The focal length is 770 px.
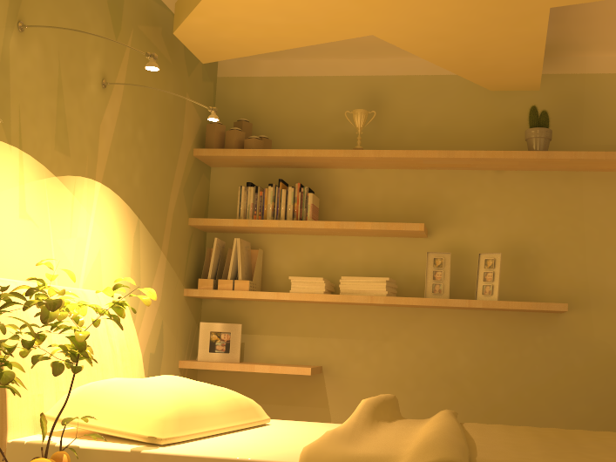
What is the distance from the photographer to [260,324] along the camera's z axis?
4.55 m

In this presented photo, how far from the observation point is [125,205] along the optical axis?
12.0 feet

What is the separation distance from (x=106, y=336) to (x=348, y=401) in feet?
5.49

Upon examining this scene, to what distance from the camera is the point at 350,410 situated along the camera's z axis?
4.36 m

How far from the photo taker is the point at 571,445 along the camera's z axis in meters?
2.52

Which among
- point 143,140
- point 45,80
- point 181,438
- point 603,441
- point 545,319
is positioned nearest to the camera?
point 181,438

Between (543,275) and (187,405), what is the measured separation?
238cm

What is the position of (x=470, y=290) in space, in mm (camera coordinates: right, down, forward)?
(915, 336, 4309)

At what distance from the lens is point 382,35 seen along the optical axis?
11.9 ft

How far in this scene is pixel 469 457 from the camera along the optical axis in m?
2.11

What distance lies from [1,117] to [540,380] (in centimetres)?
298

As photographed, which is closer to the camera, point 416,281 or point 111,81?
point 111,81

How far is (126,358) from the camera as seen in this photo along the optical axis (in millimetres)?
3300

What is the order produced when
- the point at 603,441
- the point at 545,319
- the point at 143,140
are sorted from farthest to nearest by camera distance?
the point at 545,319, the point at 143,140, the point at 603,441

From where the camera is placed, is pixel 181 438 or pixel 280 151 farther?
pixel 280 151

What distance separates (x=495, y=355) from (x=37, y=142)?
103 inches

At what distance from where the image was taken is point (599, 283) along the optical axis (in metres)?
4.16

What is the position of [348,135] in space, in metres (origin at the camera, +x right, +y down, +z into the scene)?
(0.24, -0.56, 4.60)

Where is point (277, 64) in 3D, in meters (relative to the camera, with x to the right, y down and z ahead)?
(-0.18, -1.01, 4.76)

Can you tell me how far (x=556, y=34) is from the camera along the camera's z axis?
13.4ft

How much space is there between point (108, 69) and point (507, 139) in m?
2.22

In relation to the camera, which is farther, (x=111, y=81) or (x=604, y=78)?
(x=604, y=78)

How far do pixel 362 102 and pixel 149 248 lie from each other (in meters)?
1.56
